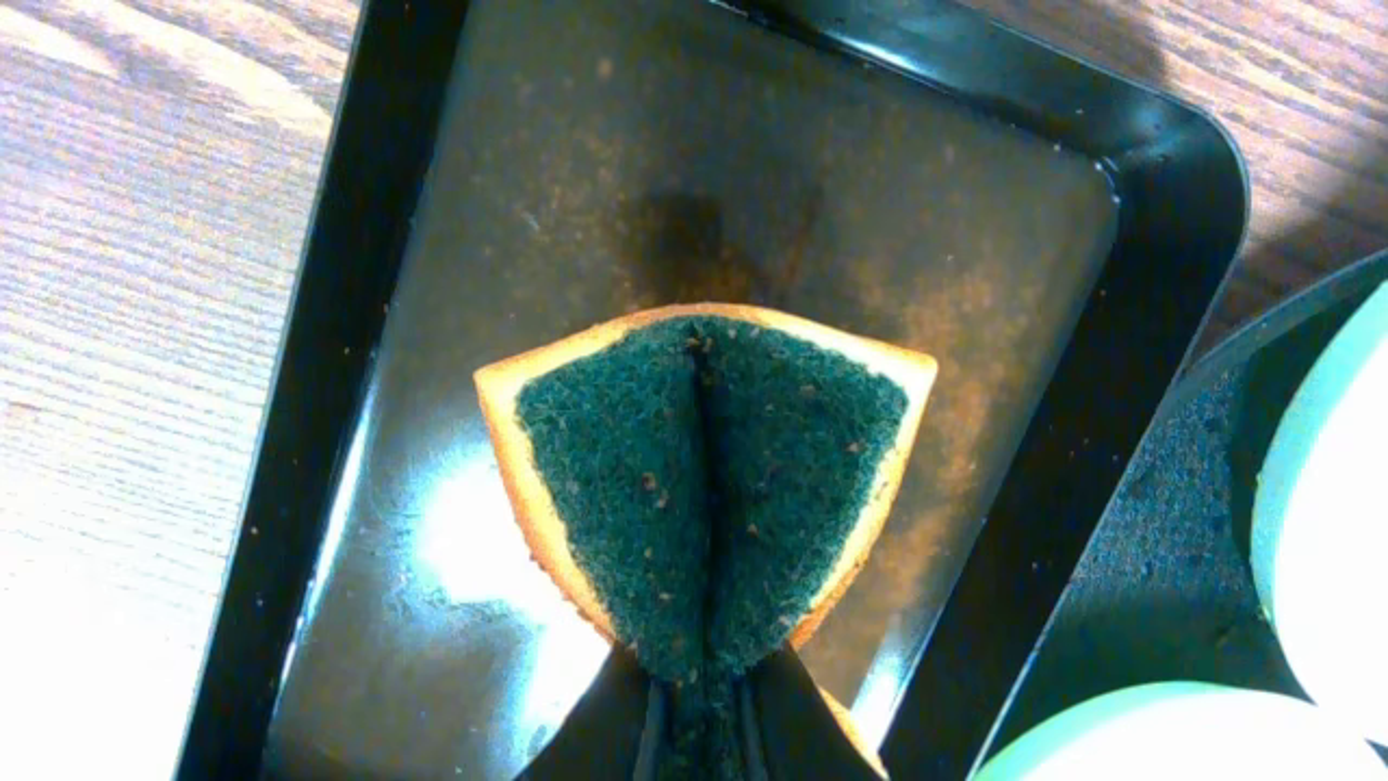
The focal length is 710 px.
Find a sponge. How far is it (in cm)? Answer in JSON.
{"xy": [701, 426], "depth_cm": 8.0}
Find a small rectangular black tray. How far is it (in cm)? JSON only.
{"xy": [855, 163], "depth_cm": 18.0}
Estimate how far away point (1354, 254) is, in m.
0.196
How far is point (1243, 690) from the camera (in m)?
0.226
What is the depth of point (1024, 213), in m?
0.185
